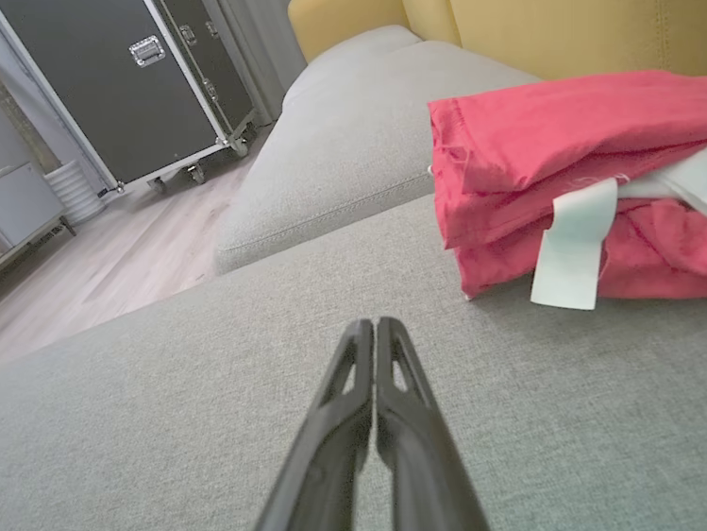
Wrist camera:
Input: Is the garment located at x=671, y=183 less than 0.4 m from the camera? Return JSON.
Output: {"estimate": true}
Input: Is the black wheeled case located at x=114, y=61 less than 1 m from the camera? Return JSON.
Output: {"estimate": false}
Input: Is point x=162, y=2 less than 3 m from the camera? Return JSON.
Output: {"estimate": true}
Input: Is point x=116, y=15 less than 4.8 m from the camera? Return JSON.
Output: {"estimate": true}
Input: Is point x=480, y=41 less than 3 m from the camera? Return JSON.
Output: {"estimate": true}
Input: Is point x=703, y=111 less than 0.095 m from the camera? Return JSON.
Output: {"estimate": false}
